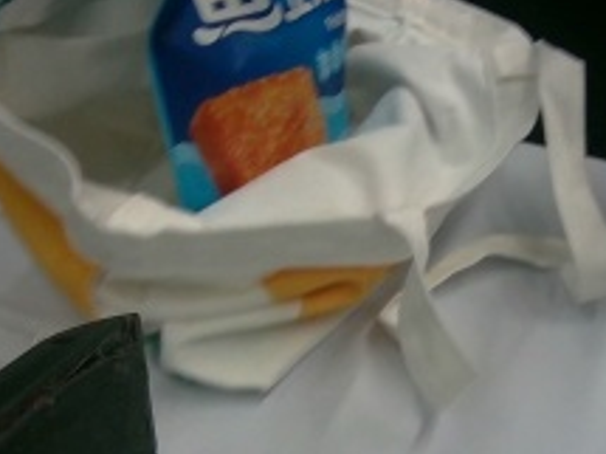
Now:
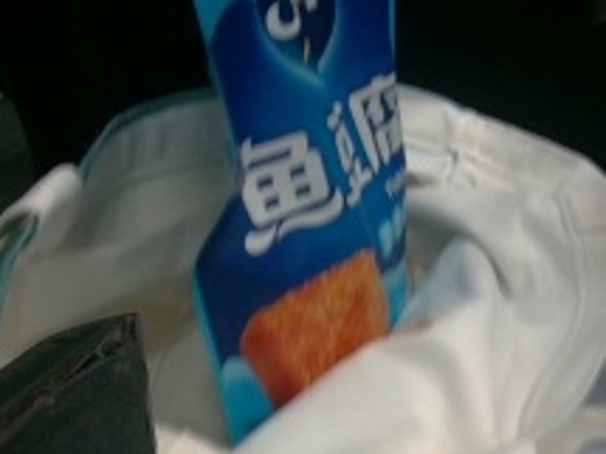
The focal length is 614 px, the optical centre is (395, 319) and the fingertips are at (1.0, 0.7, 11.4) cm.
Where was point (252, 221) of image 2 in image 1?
[200, 18]
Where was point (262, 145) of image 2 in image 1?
out of view
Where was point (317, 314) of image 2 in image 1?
[257, 115]
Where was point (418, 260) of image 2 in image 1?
[360, 109]
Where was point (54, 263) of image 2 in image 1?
[33, 42]
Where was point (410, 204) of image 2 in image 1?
[355, 55]
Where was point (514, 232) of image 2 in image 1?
[443, 81]
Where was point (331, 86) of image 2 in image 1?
out of view
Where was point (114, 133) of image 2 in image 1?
out of view
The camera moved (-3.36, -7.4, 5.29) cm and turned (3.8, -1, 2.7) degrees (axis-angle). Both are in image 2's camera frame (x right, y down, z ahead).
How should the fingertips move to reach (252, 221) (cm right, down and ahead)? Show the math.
Match in image 1: (200, 18)
Lens distortion: small
With the camera's turn undone = (200, 18) rotated by (-3.8, 1, -2.7) degrees = (205, 77)
Disparity in y = 77 - 221 = -144 px
Pixels from centre = 77 - 319 = -242 px
Depth = (focal length · move down - pixels from centre · move ahead) / disparity = (614 · (-7.4) - (-242) · 5.29) / (-144) = (-4543.6 - (-1280.18)) / (-144) = -3263.42 / (-144) = 22.7 cm
Right of the camera = (x - centre x) · depth / focal length = (252 - 395) · 22.7 / 614 = -5.3 cm
Down from the camera = (y - centre y) · depth / focal length = (221 - 319) · 22.7 / 614 = -3.6 cm
From the fingertips = (right, down, depth) - fingertips = (-5.3, -3.6, 22.7) - (1.0, 0.7, 11.4) = (-6.3, -4.3, 11.3) cm
Is that point where the fingertips would close? no
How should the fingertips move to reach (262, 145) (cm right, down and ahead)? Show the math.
Match in image 1: out of view, so can't triangulate
Estimated depth ≈ 21.2 cm
Right of the camera = (x - centre x) · depth / focal length = (262 - 395) · 21.2 / 614 = -4.6 cm
Down from the camera = (y - centre y) · depth / focal length = (145 - 319) · 21.2 / 614 = -6.0 cm
From the fingertips = (right, down, depth) - fingertips = (-4.6, -6.0, 21.2) - (1.0, 0.7, 11.4) = (-5.6, -6.7, 9.8) cm
Is that point where the fingertips would close? no
